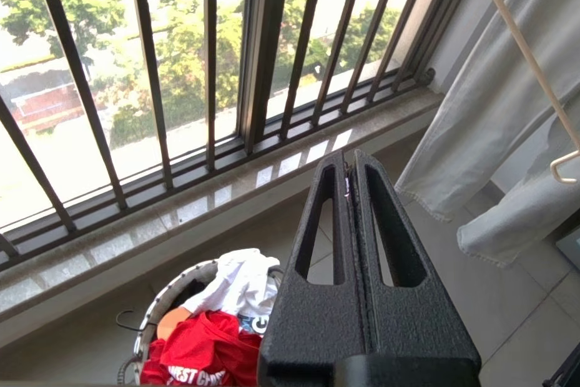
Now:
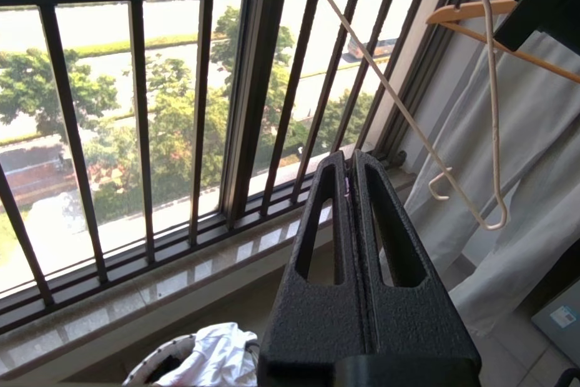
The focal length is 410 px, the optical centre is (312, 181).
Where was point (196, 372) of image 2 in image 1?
[221, 296]
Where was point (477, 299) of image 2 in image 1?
[502, 231]
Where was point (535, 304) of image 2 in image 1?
[563, 229]
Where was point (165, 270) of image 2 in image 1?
[184, 196]
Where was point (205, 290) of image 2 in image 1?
[225, 215]
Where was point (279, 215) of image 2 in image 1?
[299, 138]
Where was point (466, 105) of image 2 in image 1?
[513, 15]
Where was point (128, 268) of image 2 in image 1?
[146, 194]
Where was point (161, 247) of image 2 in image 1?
[178, 172]
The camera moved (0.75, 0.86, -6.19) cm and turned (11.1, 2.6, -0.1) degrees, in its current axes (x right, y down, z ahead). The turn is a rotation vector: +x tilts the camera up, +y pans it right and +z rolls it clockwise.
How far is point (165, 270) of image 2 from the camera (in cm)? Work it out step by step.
Same point in image 1: (184, 196)
Lens distortion: small
Corrected for the turn = (184, 196) rotated by (-11.1, -2.6, 0.1) degrees = (159, 278)
Disparity in y = 278 − 270 = 8 px, too small to triangulate
Depth ≈ 124.5 cm
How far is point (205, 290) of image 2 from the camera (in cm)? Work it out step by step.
Same point in image 1: (225, 215)
Lens distortion: small
Corrected for the turn = (225, 215) rotated by (-11.1, -2.6, 0.1) degrees = (202, 298)
Disparity in y = 298 − 290 = 8 px, too small to triangulate
Depth ≈ 136.2 cm
